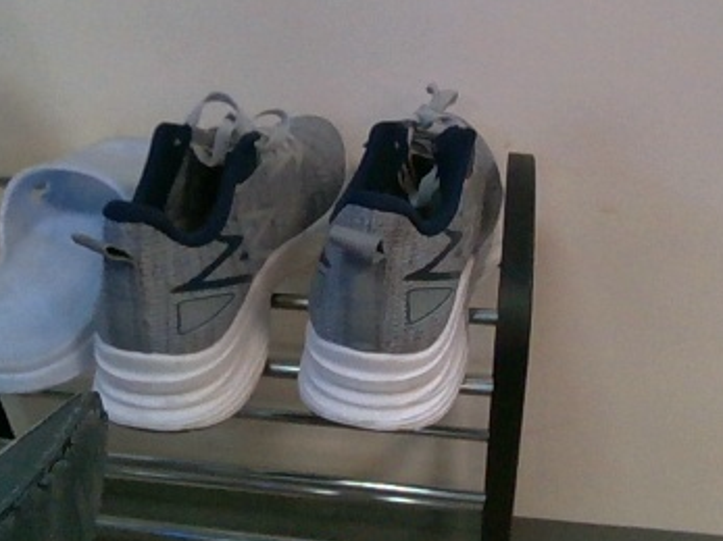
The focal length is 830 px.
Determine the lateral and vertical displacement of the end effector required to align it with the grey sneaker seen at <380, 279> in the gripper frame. 0.011m to the left; 0.154m down
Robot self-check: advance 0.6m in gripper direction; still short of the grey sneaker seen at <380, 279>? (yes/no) no
